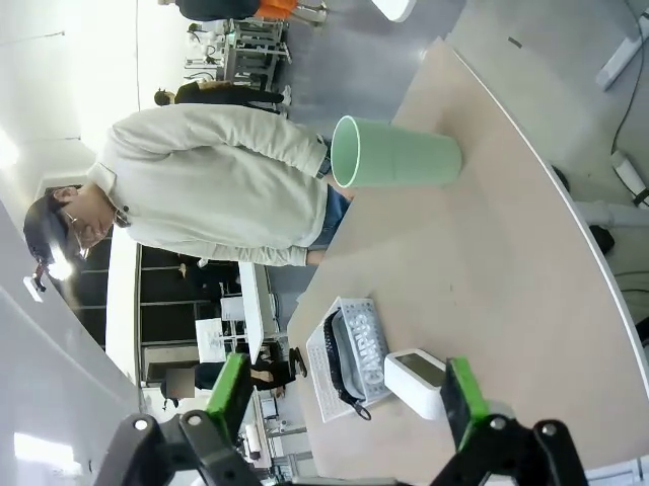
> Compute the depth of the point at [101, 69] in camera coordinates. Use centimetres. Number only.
408.0
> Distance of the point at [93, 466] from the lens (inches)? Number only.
101.1
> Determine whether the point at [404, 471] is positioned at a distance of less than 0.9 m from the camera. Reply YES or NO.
YES
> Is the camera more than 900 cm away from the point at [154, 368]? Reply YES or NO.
NO
